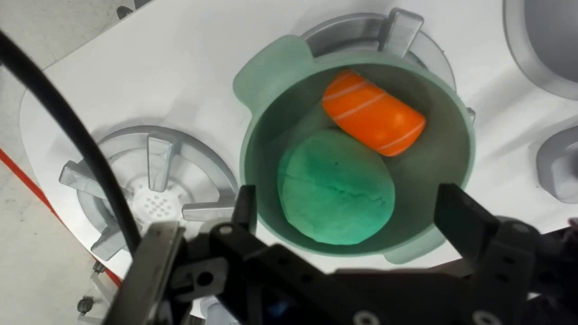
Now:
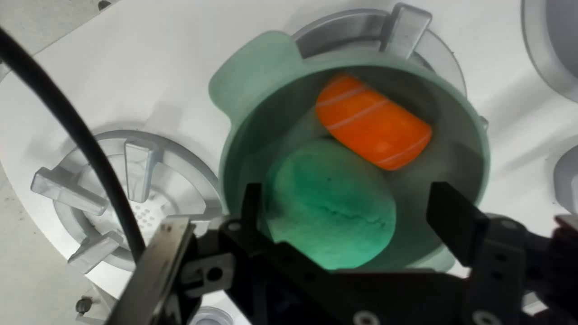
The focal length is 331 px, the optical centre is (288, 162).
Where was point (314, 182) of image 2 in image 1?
[323, 165]
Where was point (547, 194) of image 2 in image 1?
[530, 179]
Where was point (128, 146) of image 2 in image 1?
[151, 139]
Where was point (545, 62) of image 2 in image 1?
[525, 58]
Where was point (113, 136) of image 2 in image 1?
[134, 131]
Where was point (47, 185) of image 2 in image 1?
[74, 177]
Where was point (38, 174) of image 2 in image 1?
[66, 167]
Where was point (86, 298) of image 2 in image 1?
[87, 298]
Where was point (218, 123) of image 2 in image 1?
[231, 118]
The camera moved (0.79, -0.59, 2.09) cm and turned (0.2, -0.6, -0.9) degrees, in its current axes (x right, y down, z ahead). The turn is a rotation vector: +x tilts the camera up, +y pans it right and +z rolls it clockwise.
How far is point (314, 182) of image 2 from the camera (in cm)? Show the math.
Same point in image 1: (323, 165)
Lens distortion: small
Without the rotation = (323, 165) rotated by (-0.2, 0.6, 0.9) degrees = (326, 167)
Parallax in y = 167 − 182 = -15 px
Pixels from centre = 167 − 162 = 5 px
Depth = (focal length × move down − pixels from centre × move ahead) / parallax = (331 × (-0.59) − 5 × 2.09) / (-15) = (-195.29 − 10.45) / (-15) = -205.74 / (-15) = 13.7 cm
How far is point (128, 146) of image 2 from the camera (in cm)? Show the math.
Same point in image 1: (151, 139)
Lens distortion: small
Without the rotation = (151, 139) rotated by (-0.2, 0.6, 0.9) degrees = (155, 138)
Parallax in x = 155 − 128 = 27 px
Pixels from centre = 155 − 288 = -133 px
Depth = (focal length × move right − pixels from centre × move ahead) / parallax = (331 × 0.79 − (-133) × 2.09) / 27 = (261.49 − (-277.97)) / 27 = 539.46 / 27 = 20.0 cm
